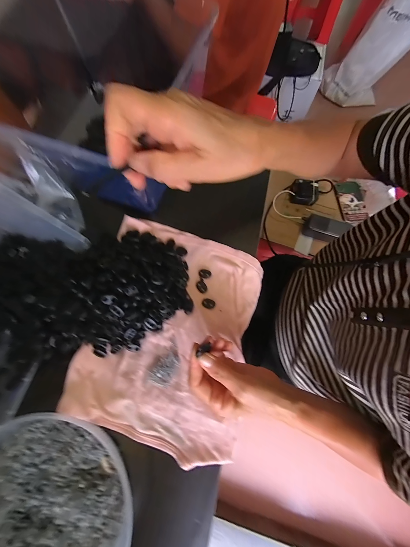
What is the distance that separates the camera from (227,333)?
315mm

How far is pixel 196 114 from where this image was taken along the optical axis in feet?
0.46

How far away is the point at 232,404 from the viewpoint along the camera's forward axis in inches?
9.10

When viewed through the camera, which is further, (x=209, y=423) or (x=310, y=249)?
(x=310, y=249)

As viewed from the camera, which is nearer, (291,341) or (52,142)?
(52,142)

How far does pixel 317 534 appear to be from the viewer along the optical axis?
84.9 cm

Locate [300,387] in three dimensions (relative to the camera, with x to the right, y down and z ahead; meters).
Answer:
(0.178, 0.212, 0.375)

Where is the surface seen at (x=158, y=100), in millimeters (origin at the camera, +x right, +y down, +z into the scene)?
(-31, -115, 134)

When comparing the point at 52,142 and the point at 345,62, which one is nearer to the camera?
the point at 52,142

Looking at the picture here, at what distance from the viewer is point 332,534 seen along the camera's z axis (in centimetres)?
86.6

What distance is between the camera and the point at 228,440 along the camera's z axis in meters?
0.28

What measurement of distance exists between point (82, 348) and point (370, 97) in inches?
83.51

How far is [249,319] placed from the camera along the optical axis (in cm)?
32.2

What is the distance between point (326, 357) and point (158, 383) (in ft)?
0.90

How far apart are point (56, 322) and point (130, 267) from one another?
0.435ft

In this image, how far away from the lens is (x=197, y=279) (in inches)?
13.28

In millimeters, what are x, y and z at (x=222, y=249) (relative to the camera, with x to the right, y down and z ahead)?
(31, -42, 353)

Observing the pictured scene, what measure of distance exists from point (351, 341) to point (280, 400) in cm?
12.2

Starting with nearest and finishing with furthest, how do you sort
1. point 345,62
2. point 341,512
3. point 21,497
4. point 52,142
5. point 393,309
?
point 393,309 → point 52,142 → point 21,497 → point 341,512 → point 345,62

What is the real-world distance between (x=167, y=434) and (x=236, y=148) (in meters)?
0.36

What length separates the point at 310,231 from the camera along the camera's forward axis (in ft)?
2.07

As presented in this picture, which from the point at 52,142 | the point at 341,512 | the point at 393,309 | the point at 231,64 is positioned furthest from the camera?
the point at 341,512

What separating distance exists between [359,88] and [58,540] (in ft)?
7.23
